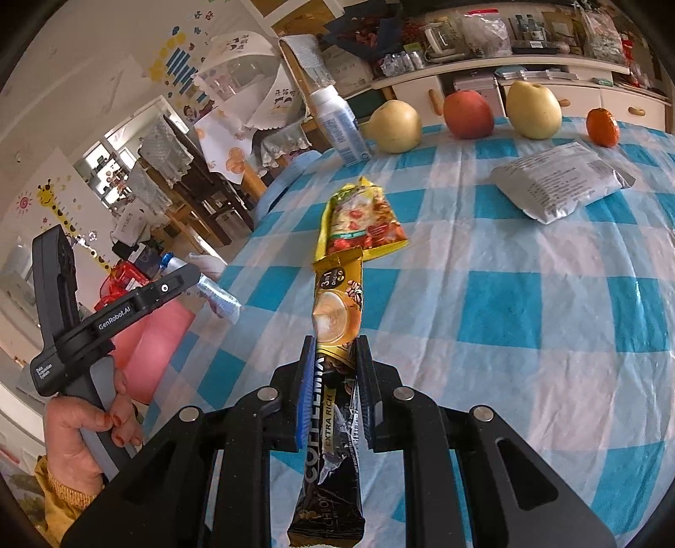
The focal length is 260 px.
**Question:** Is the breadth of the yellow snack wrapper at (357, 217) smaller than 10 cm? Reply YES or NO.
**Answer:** YES.

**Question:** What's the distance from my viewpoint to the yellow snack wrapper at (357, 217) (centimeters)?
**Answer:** 24 cm.

